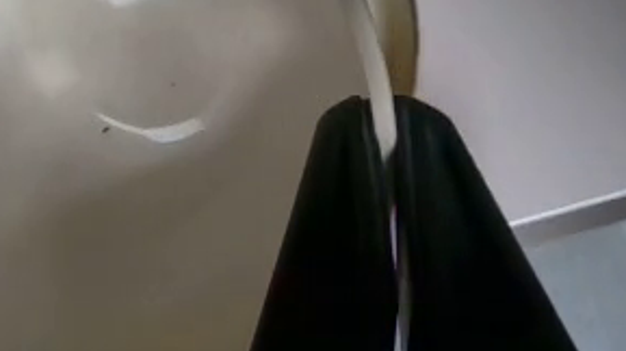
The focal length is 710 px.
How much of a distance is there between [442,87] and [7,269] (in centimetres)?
12.5

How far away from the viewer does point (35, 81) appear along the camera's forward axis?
19.0 cm

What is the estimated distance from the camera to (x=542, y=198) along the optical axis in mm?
186

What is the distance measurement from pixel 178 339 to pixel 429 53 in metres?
0.10

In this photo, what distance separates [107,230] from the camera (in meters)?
0.19

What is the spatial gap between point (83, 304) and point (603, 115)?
0.467 ft

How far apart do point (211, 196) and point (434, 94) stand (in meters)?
0.07

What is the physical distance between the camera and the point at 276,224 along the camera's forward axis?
0.547ft

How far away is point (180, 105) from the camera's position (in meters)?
0.19

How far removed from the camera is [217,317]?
0.17m

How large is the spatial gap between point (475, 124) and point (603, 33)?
0.04 m

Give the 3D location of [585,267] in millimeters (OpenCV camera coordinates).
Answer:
(218, 73, 563)

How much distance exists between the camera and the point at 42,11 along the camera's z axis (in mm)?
184

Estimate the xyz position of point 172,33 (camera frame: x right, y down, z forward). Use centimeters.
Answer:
(-3.6, -3.7, 18.3)

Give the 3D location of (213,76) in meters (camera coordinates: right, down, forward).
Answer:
(-0.025, -0.026, 0.182)

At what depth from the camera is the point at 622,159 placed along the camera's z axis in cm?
18.1

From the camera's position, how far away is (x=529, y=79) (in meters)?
0.19
